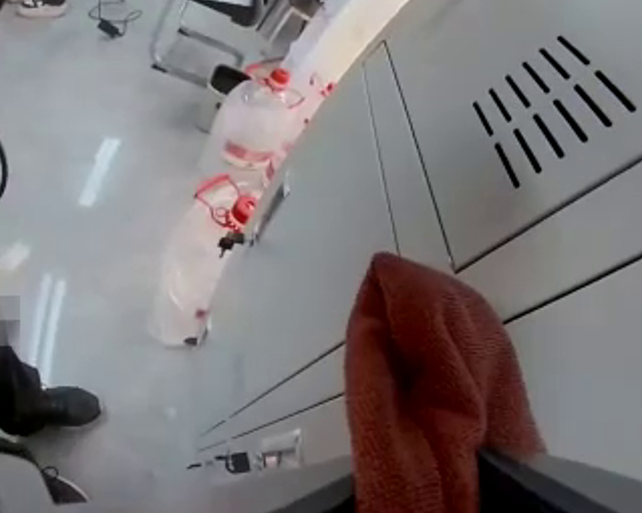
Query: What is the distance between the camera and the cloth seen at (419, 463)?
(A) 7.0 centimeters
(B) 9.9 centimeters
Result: (A)
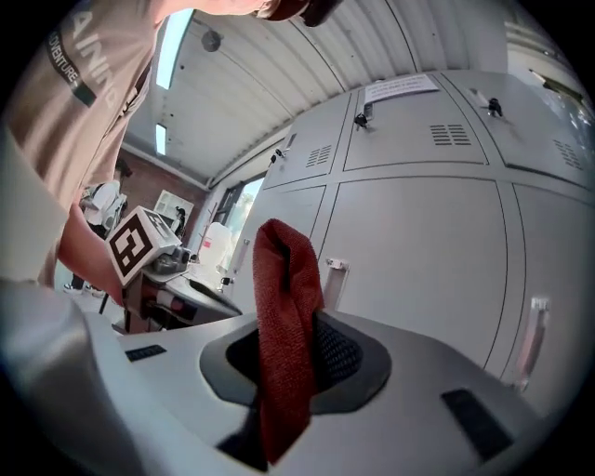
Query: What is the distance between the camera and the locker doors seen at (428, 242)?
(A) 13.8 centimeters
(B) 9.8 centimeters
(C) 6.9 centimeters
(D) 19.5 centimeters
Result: (A)
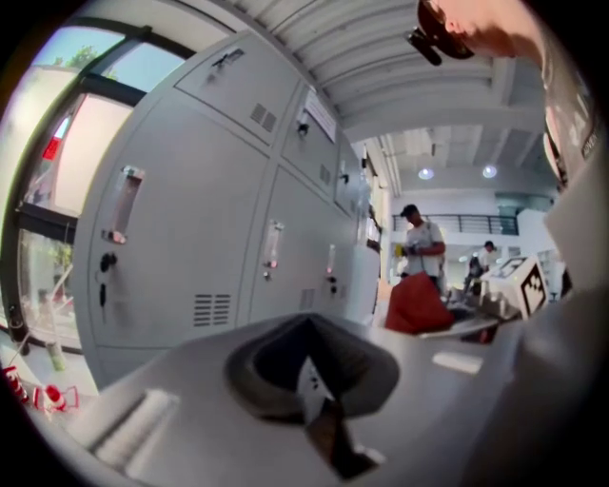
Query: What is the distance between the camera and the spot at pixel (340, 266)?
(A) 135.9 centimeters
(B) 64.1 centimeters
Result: (B)
